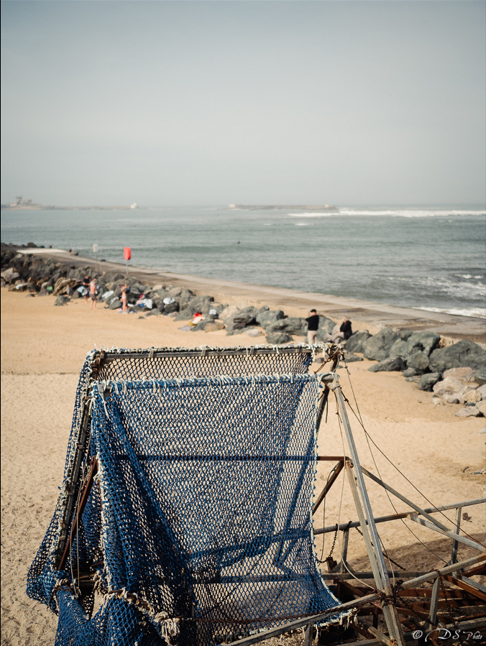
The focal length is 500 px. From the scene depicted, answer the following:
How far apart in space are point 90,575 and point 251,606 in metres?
1.38

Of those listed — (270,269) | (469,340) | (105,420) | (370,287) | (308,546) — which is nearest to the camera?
(105,420)

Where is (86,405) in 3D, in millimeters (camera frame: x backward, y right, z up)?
(-3400, -1059, -560)

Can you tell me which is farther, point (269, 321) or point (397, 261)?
point (397, 261)

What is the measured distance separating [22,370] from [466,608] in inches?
508

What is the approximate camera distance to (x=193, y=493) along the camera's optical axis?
3.69 metres

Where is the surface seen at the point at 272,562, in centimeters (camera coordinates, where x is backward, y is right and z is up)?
(-391, 23, -187)

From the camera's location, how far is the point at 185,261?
55813mm

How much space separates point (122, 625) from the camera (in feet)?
10.1

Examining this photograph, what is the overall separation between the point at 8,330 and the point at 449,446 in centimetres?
1643

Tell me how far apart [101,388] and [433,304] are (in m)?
28.5

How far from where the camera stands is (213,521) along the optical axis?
3.73m

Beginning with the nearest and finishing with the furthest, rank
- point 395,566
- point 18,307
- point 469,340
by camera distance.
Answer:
point 395,566 → point 469,340 → point 18,307

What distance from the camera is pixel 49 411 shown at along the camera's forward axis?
11372mm

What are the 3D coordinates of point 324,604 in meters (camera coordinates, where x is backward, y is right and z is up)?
(-3.71, 0.60, -2.08)

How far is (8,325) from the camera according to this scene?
804 inches

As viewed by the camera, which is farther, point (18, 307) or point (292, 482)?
point (18, 307)

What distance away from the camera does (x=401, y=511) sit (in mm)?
7555

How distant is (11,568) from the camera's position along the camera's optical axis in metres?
6.14

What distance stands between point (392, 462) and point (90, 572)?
6.54 meters

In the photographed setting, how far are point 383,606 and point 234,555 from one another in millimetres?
1094

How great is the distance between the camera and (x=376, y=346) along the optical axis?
17013mm
